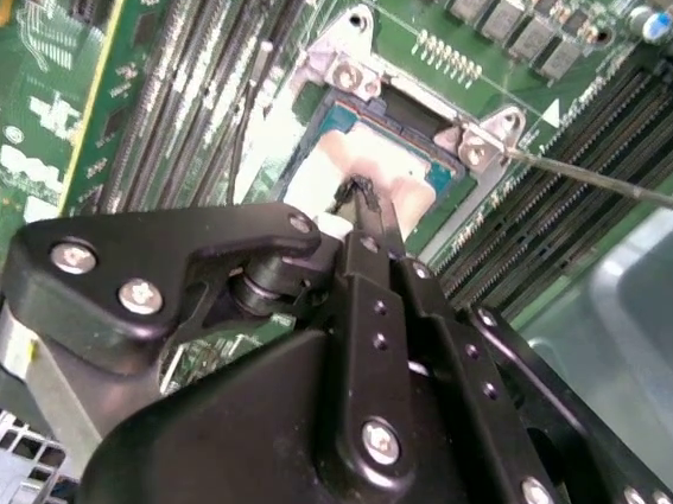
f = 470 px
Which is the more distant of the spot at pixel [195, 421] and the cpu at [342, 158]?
cpu at [342, 158]
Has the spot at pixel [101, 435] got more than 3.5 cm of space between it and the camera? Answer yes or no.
yes
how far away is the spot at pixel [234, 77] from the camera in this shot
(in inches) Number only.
5.6
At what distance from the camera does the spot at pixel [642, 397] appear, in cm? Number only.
14.1
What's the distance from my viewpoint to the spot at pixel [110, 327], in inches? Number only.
2.6
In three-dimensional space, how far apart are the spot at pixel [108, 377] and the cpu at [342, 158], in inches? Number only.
3.9
